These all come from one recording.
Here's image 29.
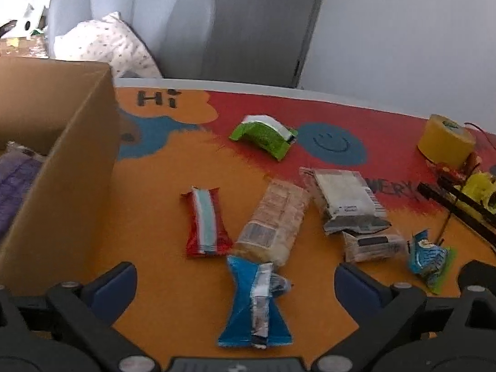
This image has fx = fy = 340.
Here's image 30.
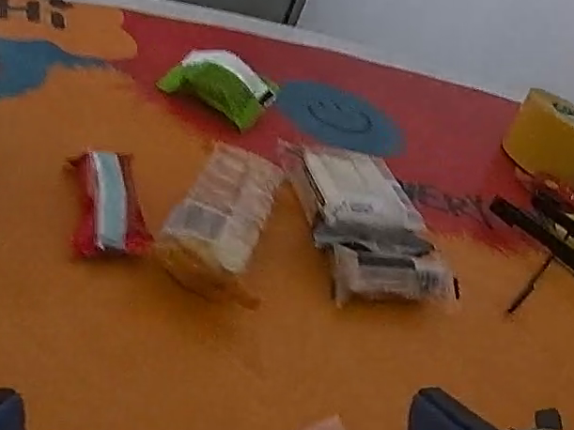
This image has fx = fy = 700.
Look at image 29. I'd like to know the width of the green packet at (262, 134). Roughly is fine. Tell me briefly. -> Around 0.04 m, I'd say.
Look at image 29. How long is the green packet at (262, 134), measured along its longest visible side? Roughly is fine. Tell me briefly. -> around 0.06 m
